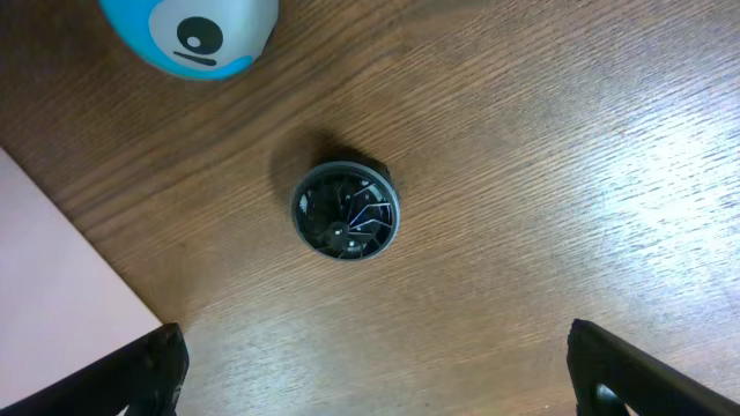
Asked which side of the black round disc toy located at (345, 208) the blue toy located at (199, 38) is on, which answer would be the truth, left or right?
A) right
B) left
B) left
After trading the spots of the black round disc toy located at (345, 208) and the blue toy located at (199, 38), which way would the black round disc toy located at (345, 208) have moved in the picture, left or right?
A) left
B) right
A) left
